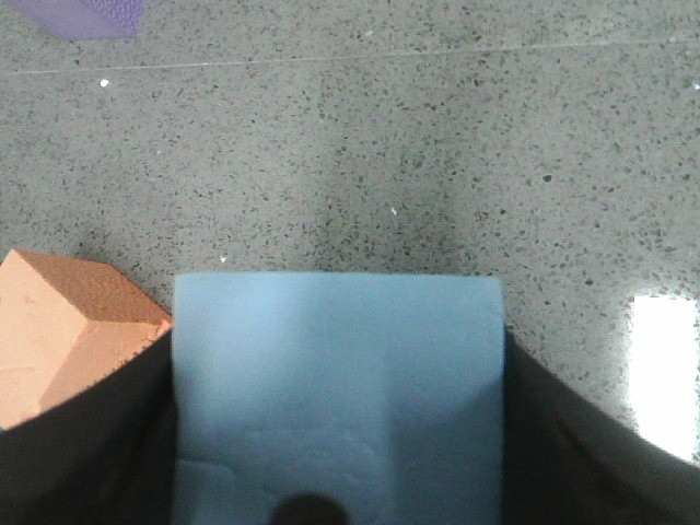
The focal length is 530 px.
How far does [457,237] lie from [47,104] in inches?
10.74

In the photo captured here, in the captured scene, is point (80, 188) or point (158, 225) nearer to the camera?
point (158, 225)

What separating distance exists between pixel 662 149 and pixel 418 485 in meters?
0.189

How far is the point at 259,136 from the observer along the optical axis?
0.934 ft

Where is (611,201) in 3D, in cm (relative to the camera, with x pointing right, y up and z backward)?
(10.7, 1.5, -22.2)

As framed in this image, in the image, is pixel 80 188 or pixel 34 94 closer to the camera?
pixel 80 188

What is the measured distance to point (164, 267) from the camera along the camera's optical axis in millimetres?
288

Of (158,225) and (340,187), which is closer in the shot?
(340,187)

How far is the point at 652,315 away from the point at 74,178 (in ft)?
1.014

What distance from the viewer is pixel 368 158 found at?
10.30 inches

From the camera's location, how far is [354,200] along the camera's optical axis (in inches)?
10.21

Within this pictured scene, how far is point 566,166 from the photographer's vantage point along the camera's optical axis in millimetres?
230

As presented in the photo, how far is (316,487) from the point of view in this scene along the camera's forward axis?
0.295 feet

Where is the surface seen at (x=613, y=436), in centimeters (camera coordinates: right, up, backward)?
(3.6, -2.7, -7.4)

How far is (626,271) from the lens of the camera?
0.215 metres

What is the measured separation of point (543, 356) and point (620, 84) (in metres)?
0.119

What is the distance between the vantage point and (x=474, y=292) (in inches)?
3.72

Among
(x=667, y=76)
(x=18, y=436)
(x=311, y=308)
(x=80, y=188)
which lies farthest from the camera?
(x=80, y=188)

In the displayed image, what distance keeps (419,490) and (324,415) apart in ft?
0.067

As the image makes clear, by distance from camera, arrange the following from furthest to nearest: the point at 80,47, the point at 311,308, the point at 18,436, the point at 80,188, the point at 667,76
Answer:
the point at 80,47, the point at 80,188, the point at 667,76, the point at 311,308, the point at 18,436

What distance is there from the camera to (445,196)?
0.245 m

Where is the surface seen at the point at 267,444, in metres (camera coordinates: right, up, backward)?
(-0.014, -0.035, -0.091)

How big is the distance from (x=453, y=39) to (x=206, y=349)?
21.5 centimetres
